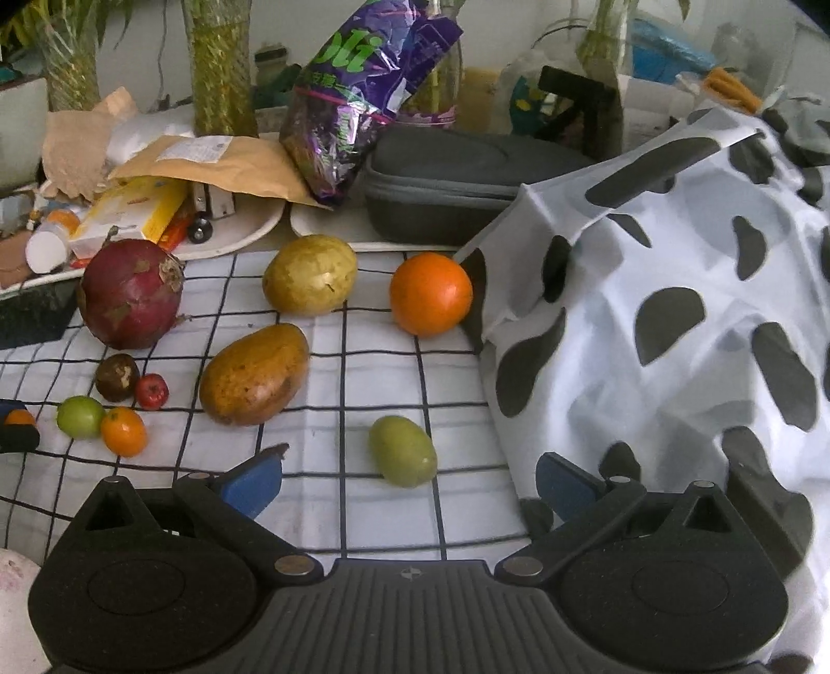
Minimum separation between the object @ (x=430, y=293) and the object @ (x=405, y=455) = 66 millimeters
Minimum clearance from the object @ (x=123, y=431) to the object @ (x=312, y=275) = 106 millimeters
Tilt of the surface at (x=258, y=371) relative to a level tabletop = 20 degrees
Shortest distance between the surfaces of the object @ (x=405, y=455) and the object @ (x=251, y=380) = 45 millimeters
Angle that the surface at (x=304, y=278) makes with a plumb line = 48 degrees
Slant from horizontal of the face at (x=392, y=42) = 82 degrees
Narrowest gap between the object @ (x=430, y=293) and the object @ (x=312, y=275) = 22 millimeters
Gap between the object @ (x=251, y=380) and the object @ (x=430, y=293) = 56 millimeters
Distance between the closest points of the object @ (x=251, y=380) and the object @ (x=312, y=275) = 18 millimeters
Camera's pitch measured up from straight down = 42 degrees
